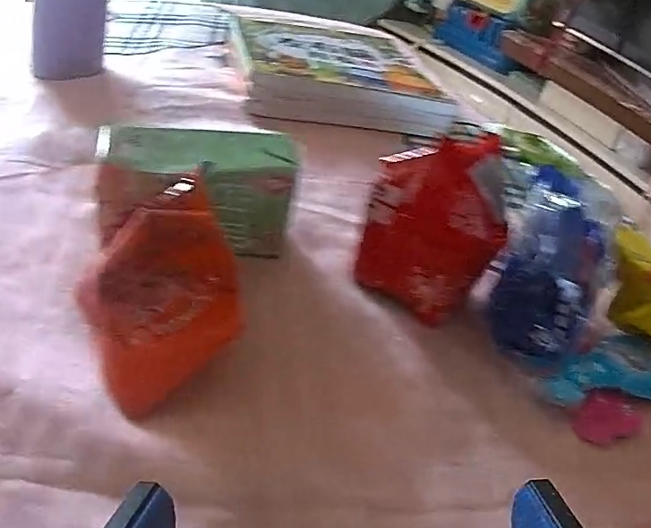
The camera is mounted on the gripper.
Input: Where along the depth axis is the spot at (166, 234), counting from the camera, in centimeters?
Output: 17.7
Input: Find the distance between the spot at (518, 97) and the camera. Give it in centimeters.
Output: 129.8
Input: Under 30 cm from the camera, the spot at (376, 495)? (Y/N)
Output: Y.
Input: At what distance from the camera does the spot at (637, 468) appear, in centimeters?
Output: 19.5
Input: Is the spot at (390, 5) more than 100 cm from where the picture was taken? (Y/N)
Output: Y.
